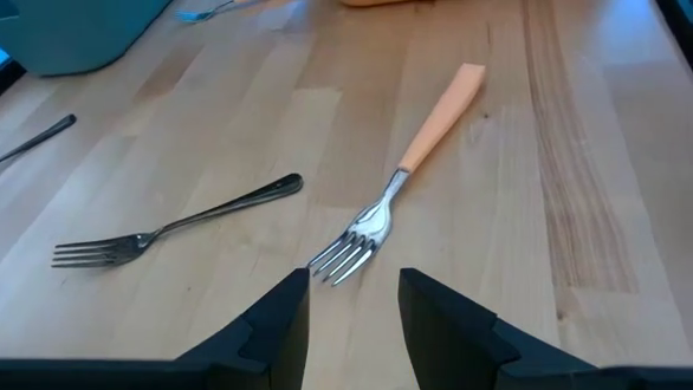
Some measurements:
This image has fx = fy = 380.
In standard pixel coordinates, does the orange-handled fork near x=438, y=123 have a larger x-coordinate than the all-metal fork near x=125, y=249?
(A) yes
(B) no
-> A
If this image were a map with north pointing up, which of the all-metal fork near x=125, y=249 or the orange-handled fork near x=438, y=123 would lie further north?
(A) the orange-handled fork
(B) the all-metal fork
-> A
If the orange-handled fork near x=438, y=123 were pushed straight toward the all-metal fork near x=125, y=249, which way would it move from the camera's view, left or right?
(A) left
(B) right
-> A
